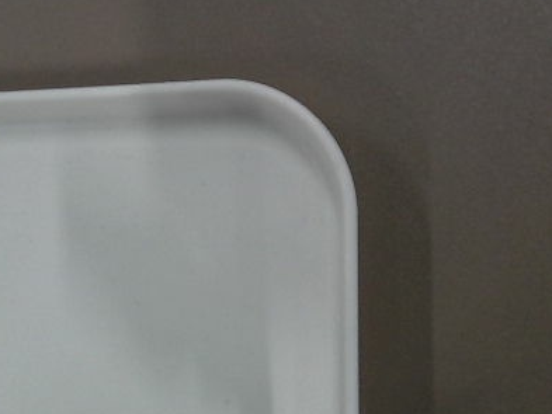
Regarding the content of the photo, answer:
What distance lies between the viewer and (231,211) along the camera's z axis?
18.1 centimetres

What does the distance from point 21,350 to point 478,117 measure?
148 millimetres

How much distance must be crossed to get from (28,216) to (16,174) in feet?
0.044

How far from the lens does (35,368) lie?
196 millimetres

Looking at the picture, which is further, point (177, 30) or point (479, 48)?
point (177, 30)

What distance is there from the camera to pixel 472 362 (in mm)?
167

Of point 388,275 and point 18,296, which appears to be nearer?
point 388,275

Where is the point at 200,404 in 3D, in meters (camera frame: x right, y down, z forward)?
(-0.021, 0.056, 0.184)

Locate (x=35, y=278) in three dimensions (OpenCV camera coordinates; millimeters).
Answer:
(-72, 22, 196)

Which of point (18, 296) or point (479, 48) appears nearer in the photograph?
point (479, 48)

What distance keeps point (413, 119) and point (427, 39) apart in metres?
0.021

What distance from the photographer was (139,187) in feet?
0.615

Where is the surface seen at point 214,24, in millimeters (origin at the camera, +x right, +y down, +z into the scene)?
(-17, -51, 182)

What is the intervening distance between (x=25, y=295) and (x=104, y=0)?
9.2 centimetres

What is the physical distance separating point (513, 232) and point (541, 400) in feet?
0.140

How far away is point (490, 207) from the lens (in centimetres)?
16.4

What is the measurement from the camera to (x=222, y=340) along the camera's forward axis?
0.183 metres

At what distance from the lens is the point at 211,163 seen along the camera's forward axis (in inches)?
7.14

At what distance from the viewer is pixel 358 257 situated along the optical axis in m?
0.174

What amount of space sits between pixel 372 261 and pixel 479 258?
2.7 cm

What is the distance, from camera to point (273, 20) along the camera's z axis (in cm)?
17.7
